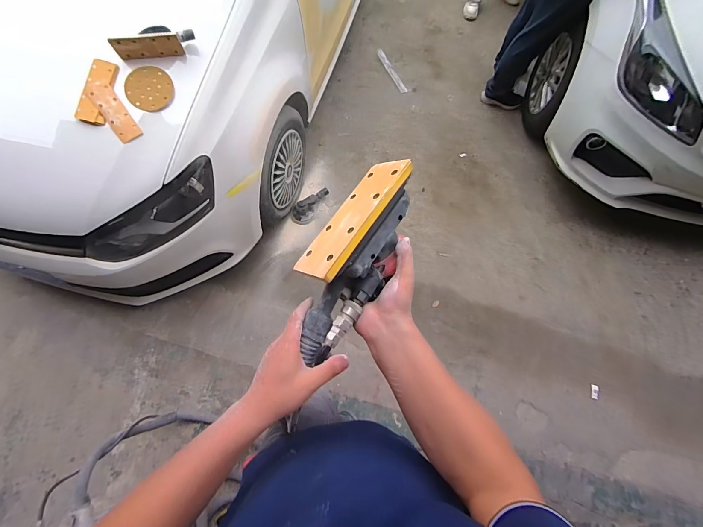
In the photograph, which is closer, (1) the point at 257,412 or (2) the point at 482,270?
(1) the point at 257,412

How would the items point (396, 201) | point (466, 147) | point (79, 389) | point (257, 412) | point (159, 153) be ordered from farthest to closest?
1. point (466, 147)
2. point (79, 389)
3. point (159, 153)
4. point (396, 201)
5. point (257, 412)

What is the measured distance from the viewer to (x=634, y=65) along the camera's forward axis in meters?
1.373

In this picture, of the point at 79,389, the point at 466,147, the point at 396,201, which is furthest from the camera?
the point at 466,147

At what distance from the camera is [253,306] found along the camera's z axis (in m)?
1.618

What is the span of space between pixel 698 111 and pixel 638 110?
0.198 metres

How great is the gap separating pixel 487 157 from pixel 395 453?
6.754 ft

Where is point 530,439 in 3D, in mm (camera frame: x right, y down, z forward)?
(776, 765, 1396)

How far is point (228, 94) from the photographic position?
112.8 centimetres

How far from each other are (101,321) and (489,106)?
2.657m

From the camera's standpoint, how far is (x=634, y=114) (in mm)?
1449

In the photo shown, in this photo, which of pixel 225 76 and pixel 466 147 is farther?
pixel 466 147

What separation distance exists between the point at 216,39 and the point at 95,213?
74.6 centimetres

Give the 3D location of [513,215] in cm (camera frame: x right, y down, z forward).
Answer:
(94.5, -27.8, 187.5)

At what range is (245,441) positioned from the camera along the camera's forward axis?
1.170ft

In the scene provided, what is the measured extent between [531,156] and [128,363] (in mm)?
2549

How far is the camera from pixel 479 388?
4.761 feet

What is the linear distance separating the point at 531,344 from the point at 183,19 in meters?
2.127

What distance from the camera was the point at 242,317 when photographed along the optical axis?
159.1 centimetres

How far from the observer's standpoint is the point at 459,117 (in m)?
2.196

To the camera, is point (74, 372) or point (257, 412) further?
point (74, 372)

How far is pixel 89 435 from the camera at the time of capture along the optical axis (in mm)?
1381

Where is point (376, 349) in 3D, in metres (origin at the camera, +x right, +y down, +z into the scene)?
(0.031, 0.107, 0.403)
